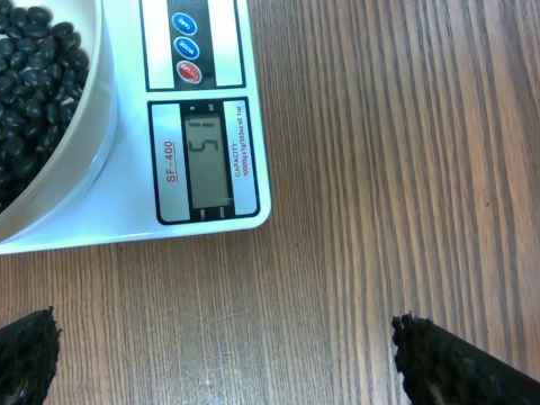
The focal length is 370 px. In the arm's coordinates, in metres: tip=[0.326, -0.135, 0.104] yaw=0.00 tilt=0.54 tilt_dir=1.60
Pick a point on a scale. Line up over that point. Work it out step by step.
Scale: pixel (181, 186)
Going straight down, the gripper lands at: (237, 277)
Offset right in the picture: about -0.031 m
Offset up in the picture: about 0.051 m
Picture right, in the arm's axes = (cos(yaw), sin(yaw)) = (cos(0.00), sin(0.00)) = (1.000, 0.000)
Picture up, in the arm's axes = (-sin(yaw), cos(yaw)) = (0.000, 1.000)
Move = offset right * picture right + offset up * picture up = -0.031 * (1.000, 0.000) + 0.051 * (0.000, 1.000) = (-0.031, 0.051) m
Target = tip + move = (0.326, -0.135) + (-0.031, 0.051) = (0.295, -0.084) m
Distance to move = sqrt((-0.031)^2 + 0.051^2) = 0.060 m
Lined up before moving (within 0.02 m)? 0.060 >= 0.02, so no
